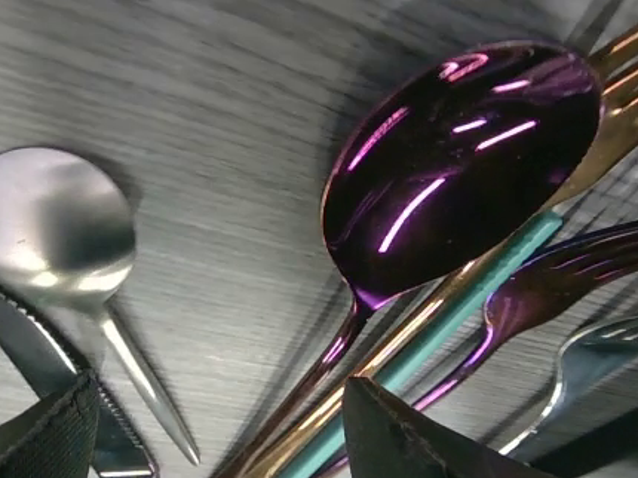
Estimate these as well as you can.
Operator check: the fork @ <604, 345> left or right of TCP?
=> right
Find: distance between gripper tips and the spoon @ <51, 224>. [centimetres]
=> 6 centimetres
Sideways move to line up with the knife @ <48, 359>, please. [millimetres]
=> left 43 millimetres
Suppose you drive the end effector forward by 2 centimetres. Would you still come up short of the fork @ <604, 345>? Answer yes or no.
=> no
